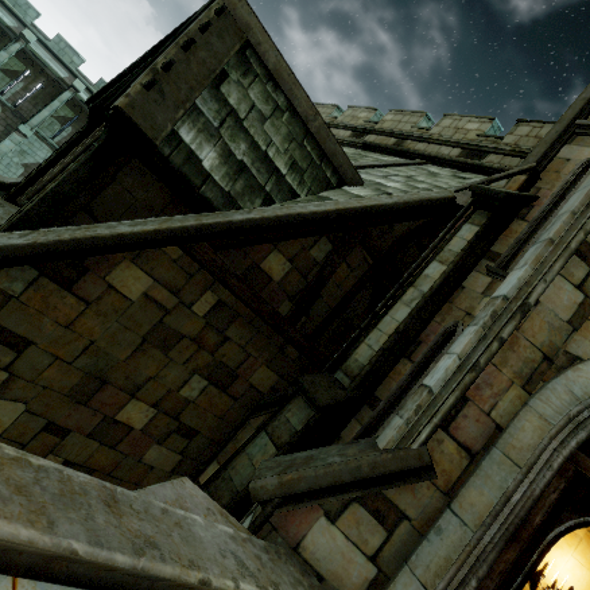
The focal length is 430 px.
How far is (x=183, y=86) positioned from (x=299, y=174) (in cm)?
301

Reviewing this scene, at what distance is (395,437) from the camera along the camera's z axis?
15.7 feet

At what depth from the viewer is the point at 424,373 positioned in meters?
7.55

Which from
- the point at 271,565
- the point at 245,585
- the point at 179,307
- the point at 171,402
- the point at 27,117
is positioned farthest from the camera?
the point at 27,117

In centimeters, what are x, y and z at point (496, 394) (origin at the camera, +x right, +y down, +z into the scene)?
(219, 104, 466)

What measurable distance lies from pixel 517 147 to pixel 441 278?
649 cm

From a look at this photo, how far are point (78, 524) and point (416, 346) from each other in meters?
6.29

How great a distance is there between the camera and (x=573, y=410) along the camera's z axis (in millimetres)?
4213

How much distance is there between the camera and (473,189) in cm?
809

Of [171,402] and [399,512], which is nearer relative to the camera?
[399,512]

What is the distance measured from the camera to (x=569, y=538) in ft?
31.4

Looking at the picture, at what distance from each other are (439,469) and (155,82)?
6262 mm

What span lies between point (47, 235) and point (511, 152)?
37.9 ft

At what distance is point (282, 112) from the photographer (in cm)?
850

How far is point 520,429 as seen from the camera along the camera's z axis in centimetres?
448

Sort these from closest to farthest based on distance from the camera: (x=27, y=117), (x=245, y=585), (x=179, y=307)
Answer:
(x=245, y=585) < (x=179, y=307) < (x=27, y=117)

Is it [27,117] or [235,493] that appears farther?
[27,117]

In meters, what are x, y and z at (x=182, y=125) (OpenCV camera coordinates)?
(-1.79, -2.73, 6.78)

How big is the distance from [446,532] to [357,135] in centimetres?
1575

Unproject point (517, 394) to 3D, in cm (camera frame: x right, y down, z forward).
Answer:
(242, 105, 465)

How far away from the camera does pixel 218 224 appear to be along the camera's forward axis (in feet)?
21.9

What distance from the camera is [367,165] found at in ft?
41.4

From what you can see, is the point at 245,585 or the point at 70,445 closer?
the point at 245,585
